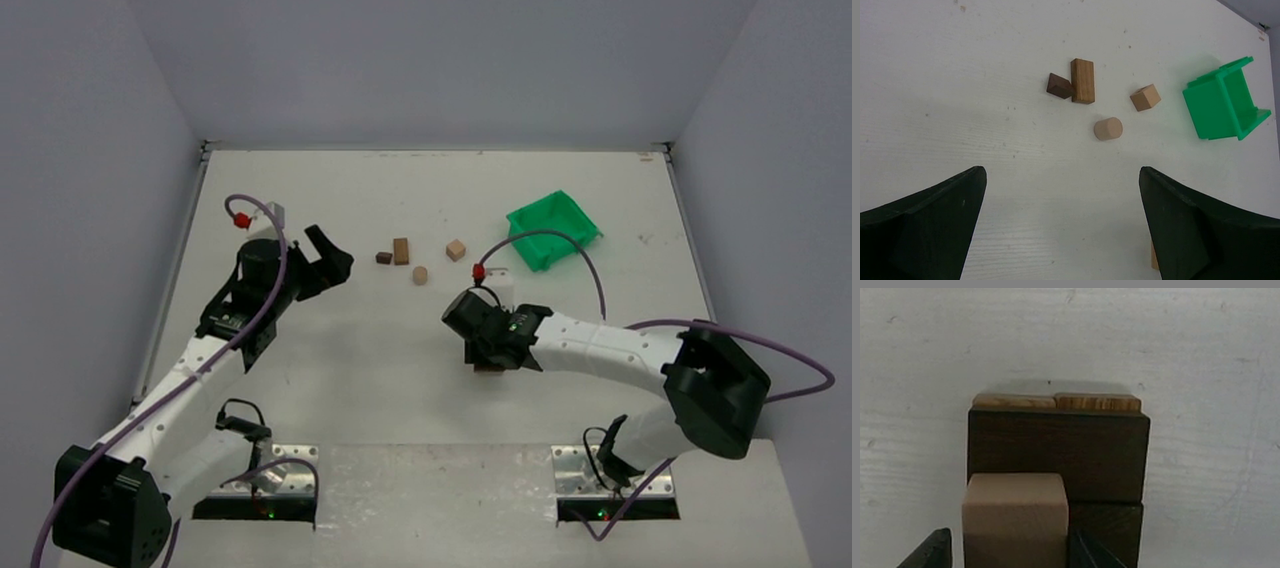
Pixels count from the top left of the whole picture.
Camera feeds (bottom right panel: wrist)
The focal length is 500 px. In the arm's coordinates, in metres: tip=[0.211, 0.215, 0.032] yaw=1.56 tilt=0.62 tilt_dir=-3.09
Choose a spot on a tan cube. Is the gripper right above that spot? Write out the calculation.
Tan cube: at (1014, 535)
Where the gripper would land: (1012, 533)
Offset right in the picture: about 0.001 m
Offset up in the picture: about 0.002 m
Picture right, in the arm's axes = (cos(yaw), sin(yaw)) = (cos(1.56), sin(1.56)) = (0.011, 1.000)
Picture up, in the arm's axes = (-sin(yaw), cos(yaw)) = (-1.000, 0.011)
Move = offset right * picture right + offset up * picture up = 0.001 * (0.011, 1.000) + 0.002 * (-1.000, 0.011) = (-0.002, 0.001) m
Goal = tip + move = (0.211, 0.215) + (-0.002, 0.001) = (0.209, 0.216) m
Distance to move = sqrt((-0.002)^2 + 0.001^2) = 0.002 m
Lined up (within 0.02 m)? 0.002 < 0.02, so yes
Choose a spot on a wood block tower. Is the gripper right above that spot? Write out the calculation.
Wood block tower: at (1059, 452)
Where the gripper would land: (1012, 533)
Offset right in the picture: about 0.014 m
Offset up in the picture: about 0.020 m
Picture right, in the arm's axes = (cos(yaw), sin(yaw)) = (cos(1.56), sin(1.56)) = (0.011, 1.000)
Picture up, in the arm's axes = (-sin(yaw), cos(yaw)) = (-1.000, 0.011)
Move = offset right * picture right + offset up * picture up = 0.014 * (0.011, 1.000) + 0.020 * (-1.000, 0.011) = (-0.020, 0.014) m
Goal = tip + move = (0.211, 0.215) + (-0.020, 0.014) = (0.191, 0.229) m
Distance to move = sqrt((-0.020)^2 + 0.014^2) = 0.024 m
Lined up (within 0.02 m)? 0.024 >= 0.02, so no
